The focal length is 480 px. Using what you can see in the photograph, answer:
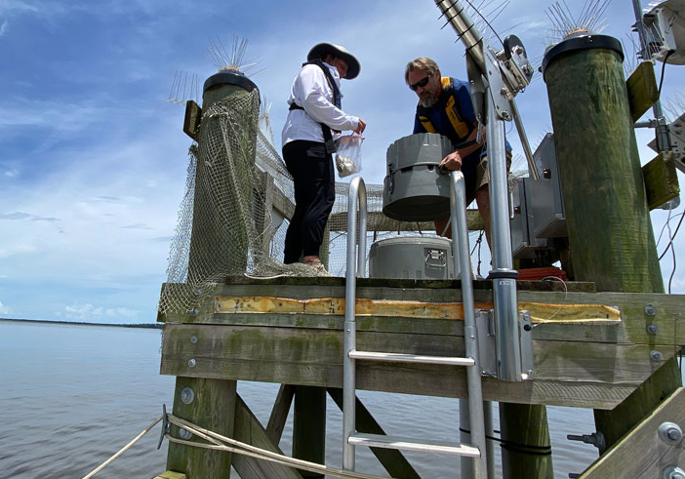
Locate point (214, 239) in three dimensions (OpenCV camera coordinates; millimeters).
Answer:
(-825, -5, 3028)

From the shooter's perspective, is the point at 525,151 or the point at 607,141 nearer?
the point at 607,141

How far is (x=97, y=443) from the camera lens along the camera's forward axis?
907cm

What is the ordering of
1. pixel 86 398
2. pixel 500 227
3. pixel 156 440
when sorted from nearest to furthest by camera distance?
1. pixel 500 227
2. pixel 156 440
3. pixel 86 398

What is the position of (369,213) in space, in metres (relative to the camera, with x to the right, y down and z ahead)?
(0.31, -0.33, 5.87)

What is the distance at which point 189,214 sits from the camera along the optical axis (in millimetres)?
3325

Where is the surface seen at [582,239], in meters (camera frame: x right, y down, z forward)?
(1.35, -0.01, 2.83)

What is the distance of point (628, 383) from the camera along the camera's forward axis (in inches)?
94.6

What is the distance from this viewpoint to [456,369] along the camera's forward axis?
2.51 meters

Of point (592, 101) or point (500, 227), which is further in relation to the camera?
point (592, 101)

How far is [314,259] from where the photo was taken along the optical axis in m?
3.38

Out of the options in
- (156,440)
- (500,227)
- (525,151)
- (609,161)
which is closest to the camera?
(500,227)

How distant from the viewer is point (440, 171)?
3465 millimetres

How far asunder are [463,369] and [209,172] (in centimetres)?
194

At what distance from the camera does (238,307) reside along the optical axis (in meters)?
2.82

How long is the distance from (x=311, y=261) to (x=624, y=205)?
1897 mm

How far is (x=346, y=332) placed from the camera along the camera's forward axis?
2.49 m

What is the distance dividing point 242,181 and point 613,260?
7.25 feet

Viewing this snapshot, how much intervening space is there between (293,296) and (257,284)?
0.24 meters

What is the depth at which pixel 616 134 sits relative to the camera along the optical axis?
2846 millimetres

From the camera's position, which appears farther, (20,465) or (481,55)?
(20,465)

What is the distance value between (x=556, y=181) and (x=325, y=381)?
3.01 m

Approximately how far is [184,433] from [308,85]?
242 cm
